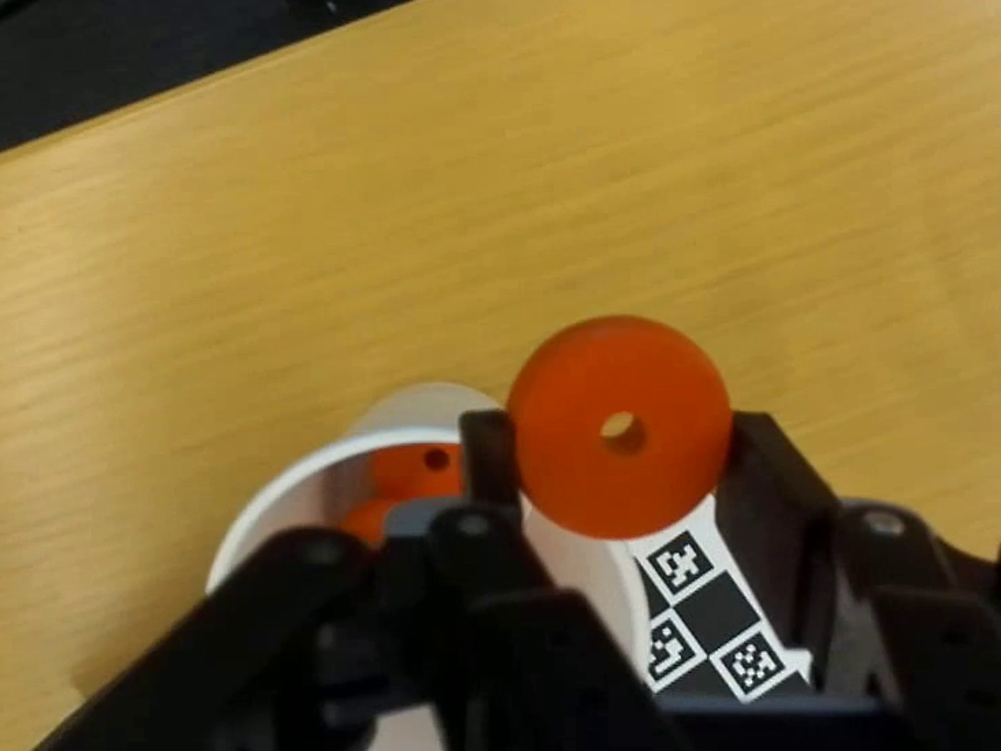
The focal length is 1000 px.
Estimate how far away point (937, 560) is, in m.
0.12
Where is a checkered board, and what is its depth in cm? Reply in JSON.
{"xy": [722, 657], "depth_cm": 30.7}
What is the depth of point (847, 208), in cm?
28.8
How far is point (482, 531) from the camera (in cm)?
12.4
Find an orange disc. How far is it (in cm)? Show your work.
Location: (618, 404)
Endpoints: (604, 318), (640, 535)
Apparent size = √((640 − 604)² + (535 − 318)²) = 220 px
Actual size ≈ 3.6 cm
Distance = focal length × actual size / apparent size = 1000 × 3.6 / 220 = 16.4 cm
